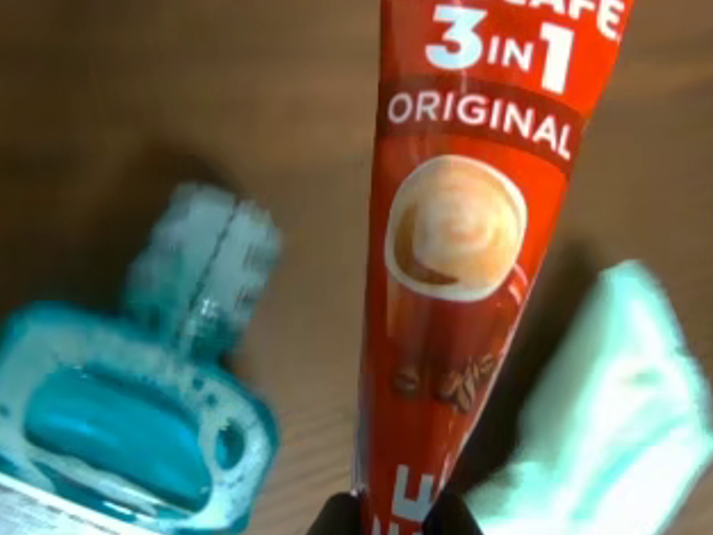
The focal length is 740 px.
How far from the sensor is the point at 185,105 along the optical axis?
0.725 feet

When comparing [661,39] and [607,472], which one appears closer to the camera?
[607,472]

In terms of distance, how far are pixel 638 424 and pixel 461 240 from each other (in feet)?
0.653

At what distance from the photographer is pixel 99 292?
0.672 ft

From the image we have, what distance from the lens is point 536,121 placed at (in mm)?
73

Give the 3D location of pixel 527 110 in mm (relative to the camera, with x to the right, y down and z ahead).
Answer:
(17, -16, 73)

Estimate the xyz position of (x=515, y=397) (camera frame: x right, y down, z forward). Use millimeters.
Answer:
(55, 44, 252)

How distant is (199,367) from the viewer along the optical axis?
0.188 metres

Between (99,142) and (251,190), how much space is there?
0.045 meters

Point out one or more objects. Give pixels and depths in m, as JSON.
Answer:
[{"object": "teal mouthwash bottle", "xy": [83, 479], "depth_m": 0.179}]

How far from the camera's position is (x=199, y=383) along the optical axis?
187 millimetres

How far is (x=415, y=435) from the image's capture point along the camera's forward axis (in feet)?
0.238

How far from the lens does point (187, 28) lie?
22.4cm

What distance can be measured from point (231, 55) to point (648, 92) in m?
0.169

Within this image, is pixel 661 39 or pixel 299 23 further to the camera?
pixel 661 39

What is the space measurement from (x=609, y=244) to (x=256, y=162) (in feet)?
0.449

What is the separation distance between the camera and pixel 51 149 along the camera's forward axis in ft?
0.672

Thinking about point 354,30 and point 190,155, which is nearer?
point 190,155
